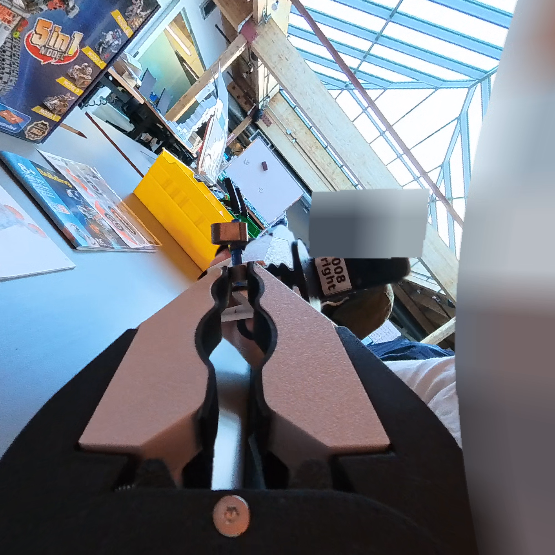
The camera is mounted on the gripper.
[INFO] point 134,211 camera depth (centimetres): 52.2
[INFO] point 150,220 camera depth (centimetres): 56.9
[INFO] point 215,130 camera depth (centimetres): 140.2
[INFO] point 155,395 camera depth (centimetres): 7.0
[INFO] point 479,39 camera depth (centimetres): 552.3
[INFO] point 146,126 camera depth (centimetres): 414.1
